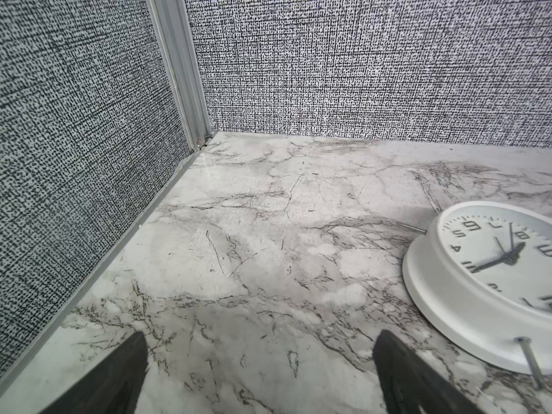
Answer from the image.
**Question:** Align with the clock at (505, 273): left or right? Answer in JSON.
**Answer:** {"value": "right"}

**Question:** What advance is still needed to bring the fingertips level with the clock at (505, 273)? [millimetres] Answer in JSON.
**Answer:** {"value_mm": 64}

